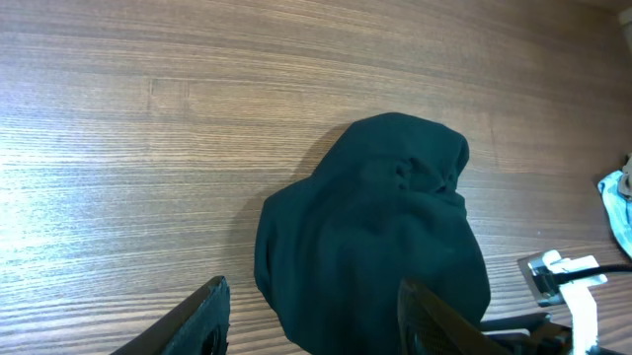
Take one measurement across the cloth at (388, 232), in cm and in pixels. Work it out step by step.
Real size ≈ 23.3 cm
Edges: (255, 253), (467, 221)
Apparent size = √((467 − 255)² + (253 − 221)²) = 214 px
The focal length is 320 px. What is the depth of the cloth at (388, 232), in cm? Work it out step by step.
Depth = focal length × real size ÷ apparent size = 320 × 23.3 ÷ 214 = 34.8 cm
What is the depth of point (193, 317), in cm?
6.9
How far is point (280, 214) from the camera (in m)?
0.334
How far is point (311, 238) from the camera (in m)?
0.334
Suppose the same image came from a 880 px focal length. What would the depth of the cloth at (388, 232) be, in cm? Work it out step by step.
Depth = focal length × real size ÷ apparent size = 880 × 23.3 ÷ 214 = 95.8 cm
